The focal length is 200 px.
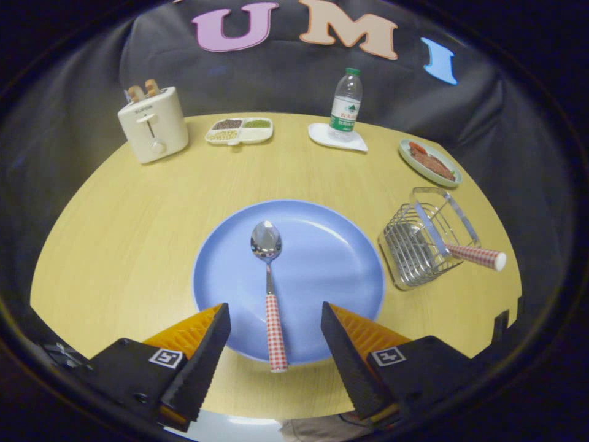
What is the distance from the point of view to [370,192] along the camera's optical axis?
1.118 ft

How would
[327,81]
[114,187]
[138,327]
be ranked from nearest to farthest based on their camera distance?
[138,327]
[114,187]
[327,81]

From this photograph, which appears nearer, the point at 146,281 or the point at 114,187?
the point at 146,281

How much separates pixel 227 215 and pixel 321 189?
157 millimetres

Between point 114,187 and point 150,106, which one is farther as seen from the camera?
point 114,187

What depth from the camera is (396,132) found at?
2.005 ft

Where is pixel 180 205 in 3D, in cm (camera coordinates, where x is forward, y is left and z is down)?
(27.6, 17.6, -2.9)

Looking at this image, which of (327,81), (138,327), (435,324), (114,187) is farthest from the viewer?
(327,81)

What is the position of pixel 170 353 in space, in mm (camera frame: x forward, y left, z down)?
(57, 54, 68)

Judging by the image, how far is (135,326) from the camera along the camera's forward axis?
0.146 meters

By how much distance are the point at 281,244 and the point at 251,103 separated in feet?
2.027

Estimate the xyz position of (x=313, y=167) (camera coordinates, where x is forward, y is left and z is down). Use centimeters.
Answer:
(37.3, -3.8, -11.8)

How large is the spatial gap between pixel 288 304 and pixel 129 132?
450 millimetres

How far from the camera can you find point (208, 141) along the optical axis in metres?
0.393

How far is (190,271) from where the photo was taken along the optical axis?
0.208 metres

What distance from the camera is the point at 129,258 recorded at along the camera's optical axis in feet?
0.671

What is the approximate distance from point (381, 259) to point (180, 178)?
1.196ft

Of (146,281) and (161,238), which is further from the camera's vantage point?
(161,238)

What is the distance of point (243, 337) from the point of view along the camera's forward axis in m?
0.154

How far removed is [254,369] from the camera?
141 millimetres

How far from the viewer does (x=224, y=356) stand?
14.7 cm

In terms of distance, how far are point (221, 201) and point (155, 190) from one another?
0.142 meters

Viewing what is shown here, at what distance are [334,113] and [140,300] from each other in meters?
0.546
